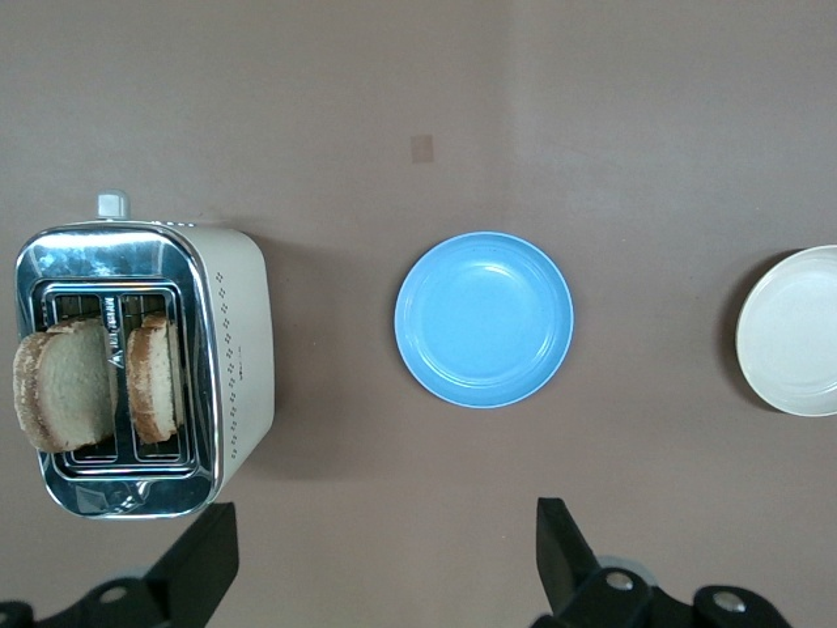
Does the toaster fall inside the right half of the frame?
no
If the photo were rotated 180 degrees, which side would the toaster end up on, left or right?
right
